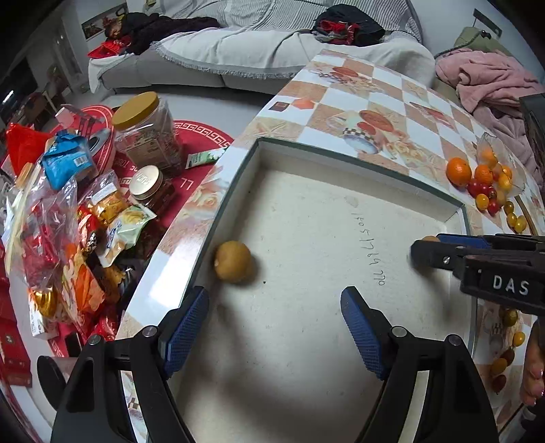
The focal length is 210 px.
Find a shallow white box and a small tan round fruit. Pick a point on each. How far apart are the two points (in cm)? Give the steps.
Shallow white box: at (307, 218), depth ≈ 16.5 cm
Small tan round fruit: at (233, 261), depth ≈ 12.8 cm
Difference across the image ≈ 5.9 cm
Depth difference = 16.5 − 12.8 = 3.7 cm
Total distance = √(difference across the image² + depth difference²) = √(5.9² + 3.7²) = 7.0 cm
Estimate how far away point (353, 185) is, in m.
0.175
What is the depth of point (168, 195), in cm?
37.8
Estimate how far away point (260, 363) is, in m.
0.119
